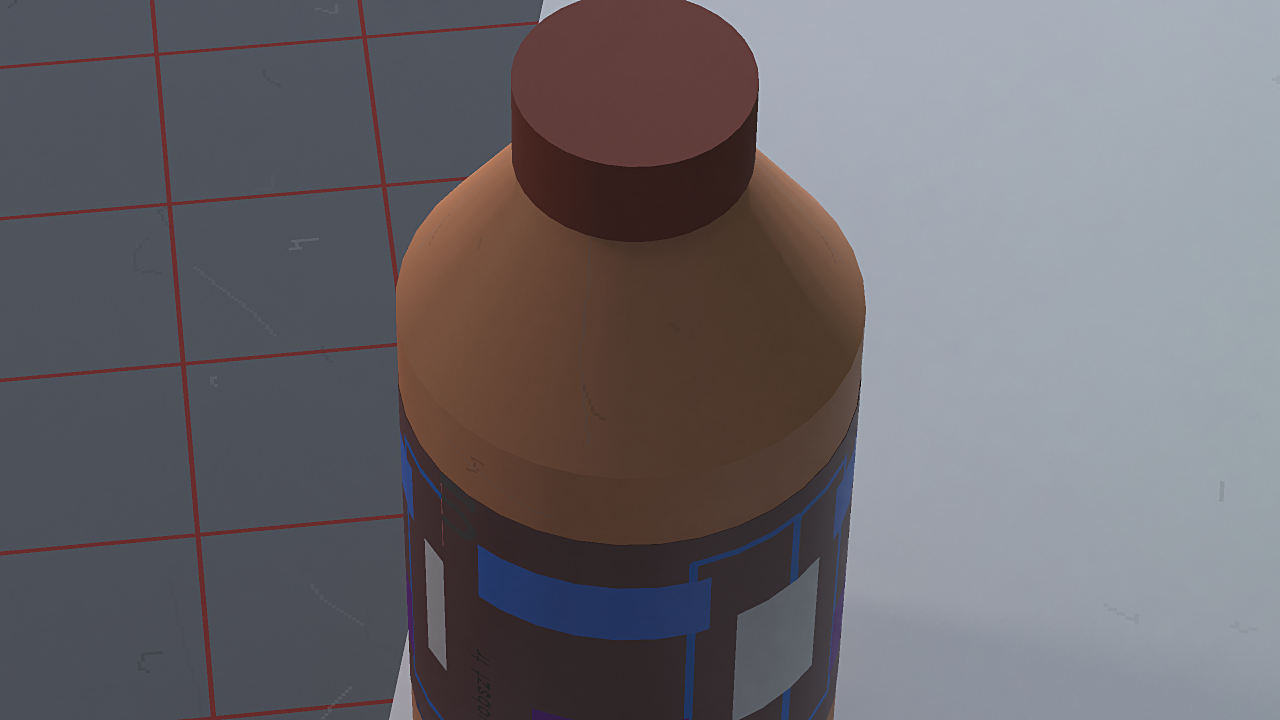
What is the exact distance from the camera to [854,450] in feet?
1.851

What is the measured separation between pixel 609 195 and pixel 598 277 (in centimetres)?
1.4

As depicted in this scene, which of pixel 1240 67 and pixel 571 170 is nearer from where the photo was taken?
pixel 571 170

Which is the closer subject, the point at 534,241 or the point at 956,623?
the point at 534,241

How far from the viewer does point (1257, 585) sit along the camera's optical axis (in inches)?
25.02

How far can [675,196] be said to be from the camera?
1.691 feet

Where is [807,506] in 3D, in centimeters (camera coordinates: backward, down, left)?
(-55.0, 1.9, -2.1)

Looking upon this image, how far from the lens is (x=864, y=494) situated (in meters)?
0.646

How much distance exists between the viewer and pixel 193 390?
66.0 centimetres

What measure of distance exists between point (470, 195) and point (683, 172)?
0.131ft

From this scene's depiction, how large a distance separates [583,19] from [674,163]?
27mm

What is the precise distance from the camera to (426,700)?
1.942ft

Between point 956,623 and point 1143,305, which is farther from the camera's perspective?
point 1143,305

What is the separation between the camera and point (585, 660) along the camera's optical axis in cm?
55.8

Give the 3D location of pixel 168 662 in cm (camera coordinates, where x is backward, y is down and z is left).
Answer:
(-62.5, 4.4, 6.8)

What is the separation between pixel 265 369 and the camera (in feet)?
2.175

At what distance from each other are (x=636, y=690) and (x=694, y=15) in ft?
0.302
